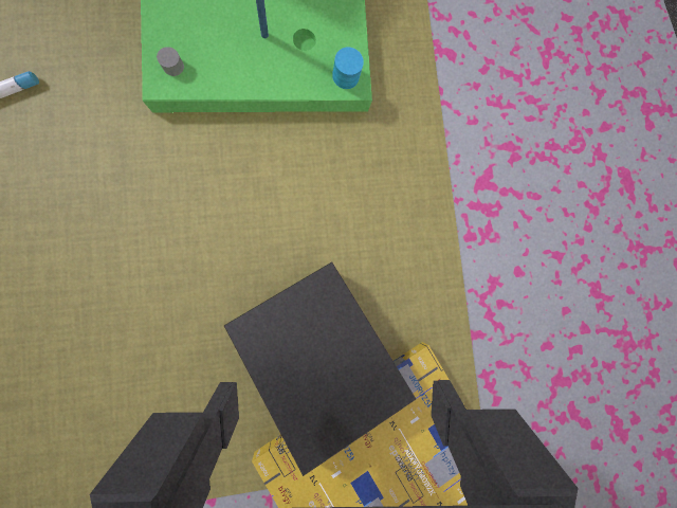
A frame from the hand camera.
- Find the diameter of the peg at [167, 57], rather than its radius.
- 1.2cm
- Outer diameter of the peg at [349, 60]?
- 1.6cm
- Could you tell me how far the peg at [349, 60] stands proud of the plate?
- 1.4cm
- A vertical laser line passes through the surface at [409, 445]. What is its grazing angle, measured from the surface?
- 90°
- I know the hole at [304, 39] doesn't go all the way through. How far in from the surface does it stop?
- 0.5cm
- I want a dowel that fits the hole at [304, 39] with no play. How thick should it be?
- 1.4cm
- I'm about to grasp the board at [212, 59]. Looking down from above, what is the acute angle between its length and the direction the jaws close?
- 3°
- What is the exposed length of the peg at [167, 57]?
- 0.8cm
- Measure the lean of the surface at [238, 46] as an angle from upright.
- 90°
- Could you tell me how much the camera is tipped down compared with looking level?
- 82°
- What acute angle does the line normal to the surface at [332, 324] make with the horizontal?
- 81°
